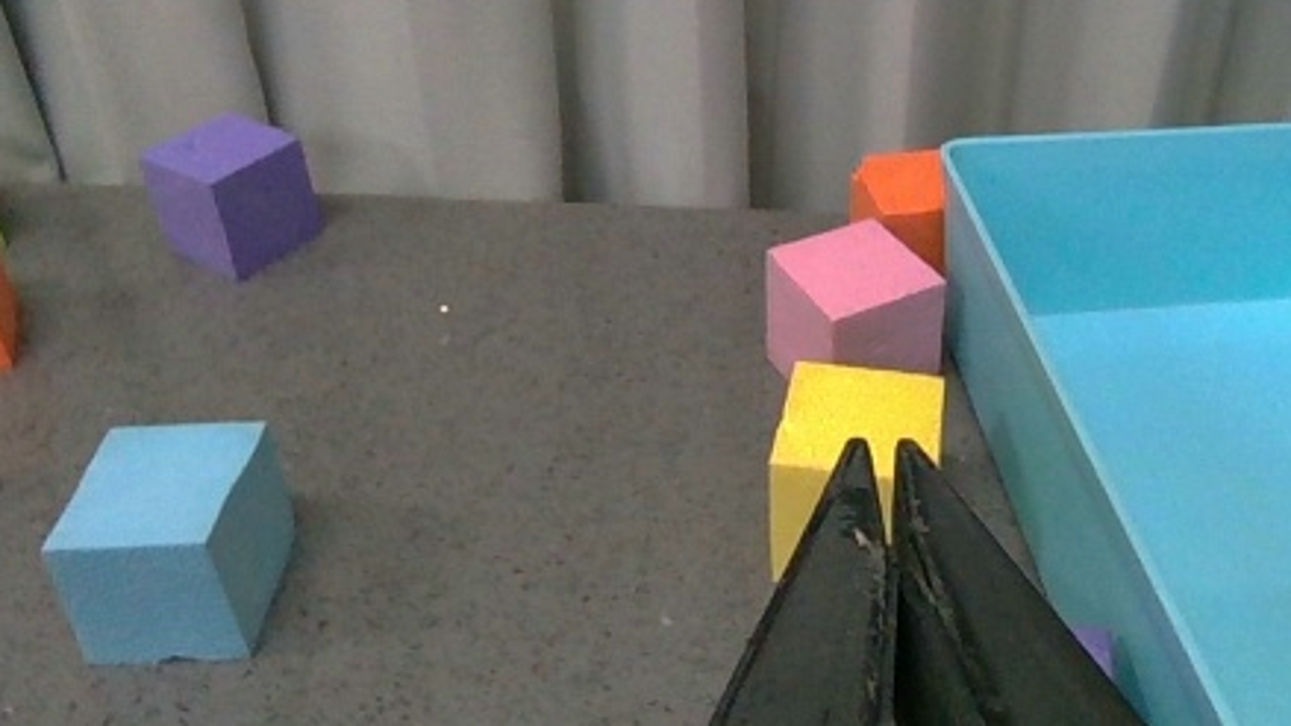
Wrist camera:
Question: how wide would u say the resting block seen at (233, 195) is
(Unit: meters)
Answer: 0.080 meters

